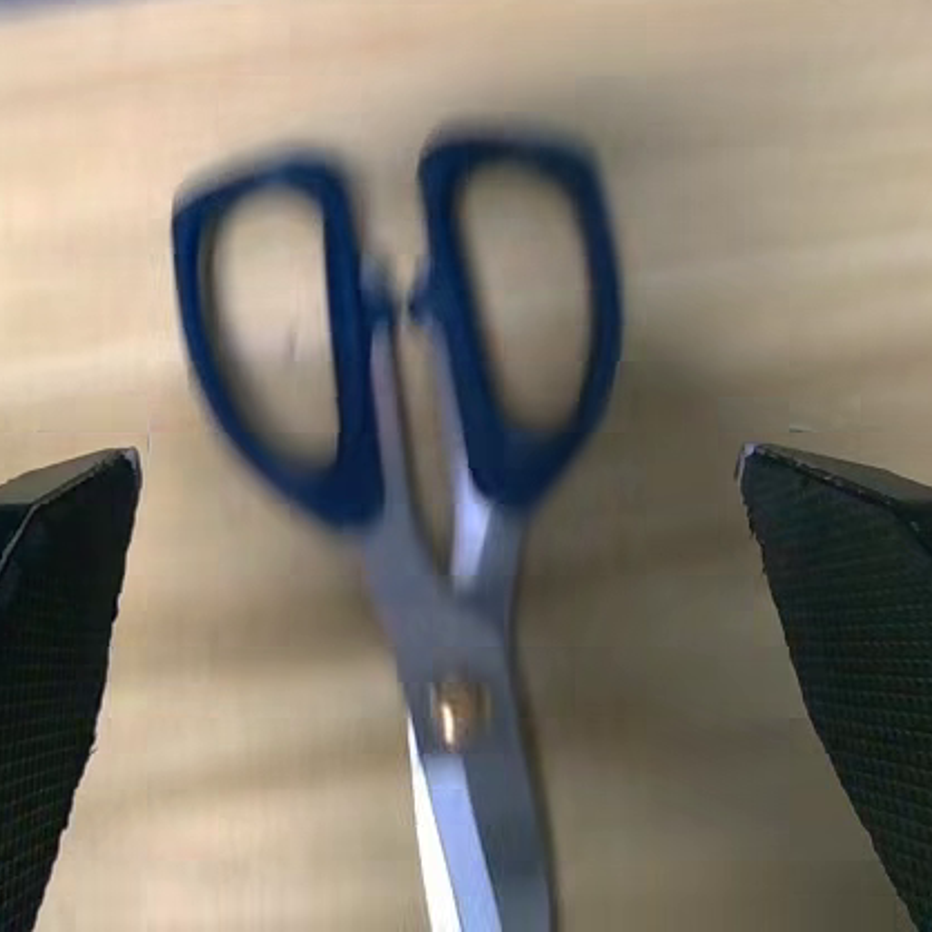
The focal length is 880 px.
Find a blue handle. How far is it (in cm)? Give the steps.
Position in the image: (518, 462)
Edge pixels: (426, 321), (620, 321)
Apparent span = 620 - 426 = 194 px
Physical span ≈ 3.8 cm
Depth = focal length * physical span / apparent span = 880 * 3.8 / 194 = 17.2 cm
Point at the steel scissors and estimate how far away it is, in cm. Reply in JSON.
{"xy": [447, 625], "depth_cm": 15.5}
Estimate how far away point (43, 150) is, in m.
0.205
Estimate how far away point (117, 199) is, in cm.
20.0
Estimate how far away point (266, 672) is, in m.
0.160
